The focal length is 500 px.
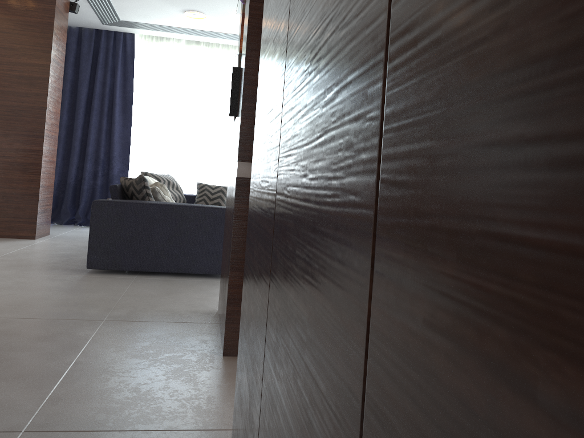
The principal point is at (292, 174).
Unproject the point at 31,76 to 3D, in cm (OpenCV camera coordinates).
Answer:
(-253, -95, 489)

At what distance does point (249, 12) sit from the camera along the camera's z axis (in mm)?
1998

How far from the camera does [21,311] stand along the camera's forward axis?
2385mm

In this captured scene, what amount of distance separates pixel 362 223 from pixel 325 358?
0.49ft

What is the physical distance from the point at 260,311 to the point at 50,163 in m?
4.88

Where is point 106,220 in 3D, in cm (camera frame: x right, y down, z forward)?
(-125, 32, 341)

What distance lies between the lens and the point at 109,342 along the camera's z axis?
2027 mm

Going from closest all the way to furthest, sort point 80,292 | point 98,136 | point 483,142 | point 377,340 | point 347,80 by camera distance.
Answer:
point 483,142
point 377,340
point 347,80
point 80,292
point 98,136

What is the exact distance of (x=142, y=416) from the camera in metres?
1.42

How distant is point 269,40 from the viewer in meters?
1.13

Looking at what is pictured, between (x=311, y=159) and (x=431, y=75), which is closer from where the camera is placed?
(x=431, y=75)

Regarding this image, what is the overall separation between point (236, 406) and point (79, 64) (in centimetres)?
624

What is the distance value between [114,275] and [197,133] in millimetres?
3678

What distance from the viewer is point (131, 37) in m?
6.64

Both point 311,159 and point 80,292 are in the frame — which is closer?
point 311,159

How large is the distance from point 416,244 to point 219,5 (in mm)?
5445

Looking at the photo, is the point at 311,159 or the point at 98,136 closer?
the point at 311,159

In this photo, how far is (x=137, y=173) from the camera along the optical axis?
6.70 meters

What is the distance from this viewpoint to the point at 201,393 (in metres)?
1.60

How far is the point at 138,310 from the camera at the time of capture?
100 inches

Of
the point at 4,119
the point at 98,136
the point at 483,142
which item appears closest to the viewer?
the point at 483,142

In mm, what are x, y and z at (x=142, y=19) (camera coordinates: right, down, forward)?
(-1785, -1841, 6007)

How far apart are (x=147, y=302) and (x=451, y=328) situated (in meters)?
2.71
